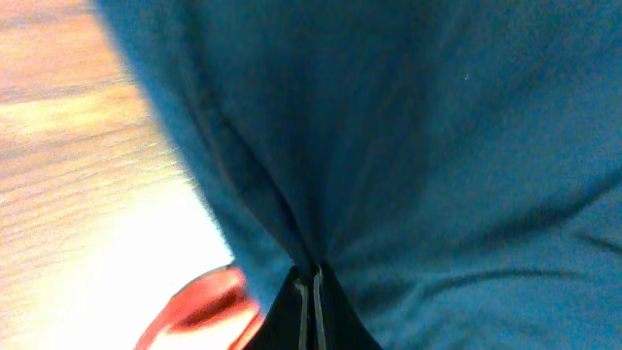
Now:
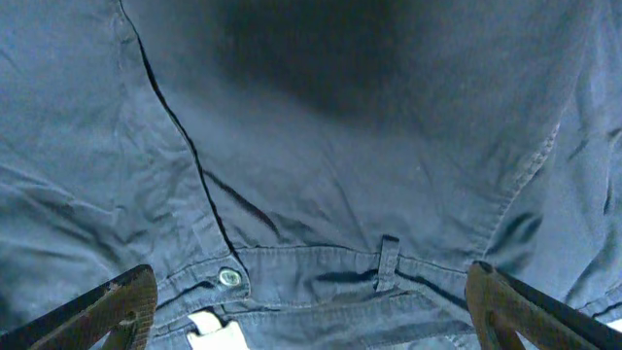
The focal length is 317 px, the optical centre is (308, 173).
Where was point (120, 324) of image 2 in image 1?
on the gripper
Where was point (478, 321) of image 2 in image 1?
on the gripper
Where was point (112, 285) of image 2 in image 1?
on the gripper
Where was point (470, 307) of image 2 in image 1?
on the gripper
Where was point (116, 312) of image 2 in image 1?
on the gripper
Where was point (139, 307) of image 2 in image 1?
on the gripper
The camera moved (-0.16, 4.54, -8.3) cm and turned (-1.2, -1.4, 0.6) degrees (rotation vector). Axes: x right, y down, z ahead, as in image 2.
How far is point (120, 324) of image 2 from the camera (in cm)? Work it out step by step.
Same point in image 1: it moves with the camera, so can't triangulate
Depth ≈ 8.1 cm
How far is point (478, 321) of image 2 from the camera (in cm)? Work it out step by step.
Same point in image 1: it moves with the camera, so can't triangulate
Depth ≈ 8.7 cm
